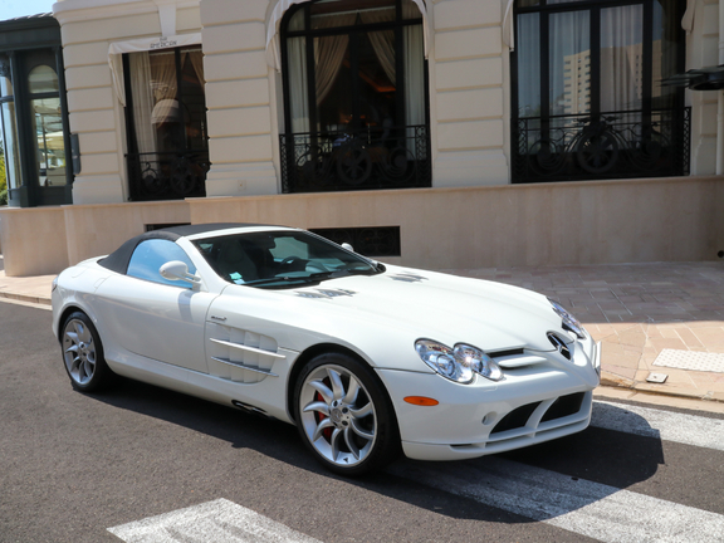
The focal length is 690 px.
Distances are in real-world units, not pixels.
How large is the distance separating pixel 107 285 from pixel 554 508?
12.3 feet

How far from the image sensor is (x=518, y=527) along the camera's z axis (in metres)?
3.26

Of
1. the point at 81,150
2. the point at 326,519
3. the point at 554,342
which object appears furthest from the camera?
the point at 81,150

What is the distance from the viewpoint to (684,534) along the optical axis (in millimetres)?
3119

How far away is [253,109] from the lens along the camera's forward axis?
40.3 feet

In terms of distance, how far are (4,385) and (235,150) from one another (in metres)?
7.13

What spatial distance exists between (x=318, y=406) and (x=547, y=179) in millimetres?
8641

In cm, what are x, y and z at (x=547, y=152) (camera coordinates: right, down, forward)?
(310, -199, 1161)

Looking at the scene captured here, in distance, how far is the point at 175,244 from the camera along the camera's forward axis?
5215mm

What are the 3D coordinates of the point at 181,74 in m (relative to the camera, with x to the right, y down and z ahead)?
(-3.81, -4.16, 14.59)

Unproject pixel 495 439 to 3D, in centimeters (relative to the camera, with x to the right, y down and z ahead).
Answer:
(69, 86, 357)

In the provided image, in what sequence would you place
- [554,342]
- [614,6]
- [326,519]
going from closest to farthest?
1. [326,519]
2. [554,342]
3. [614,6]

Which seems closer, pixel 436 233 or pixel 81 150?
pixel 436 233

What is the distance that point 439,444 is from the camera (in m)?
3.55

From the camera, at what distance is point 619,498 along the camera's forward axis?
352 cm

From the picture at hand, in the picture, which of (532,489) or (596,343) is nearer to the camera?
(532,489)

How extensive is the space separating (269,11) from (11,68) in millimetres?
8092

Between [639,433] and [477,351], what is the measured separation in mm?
1498

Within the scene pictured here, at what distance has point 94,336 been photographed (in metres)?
5.54

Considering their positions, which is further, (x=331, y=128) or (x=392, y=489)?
(x=331, y=128)

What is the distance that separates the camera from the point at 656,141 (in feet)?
37.5

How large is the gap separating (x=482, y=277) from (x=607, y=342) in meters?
3.86

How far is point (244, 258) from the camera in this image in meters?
5.07
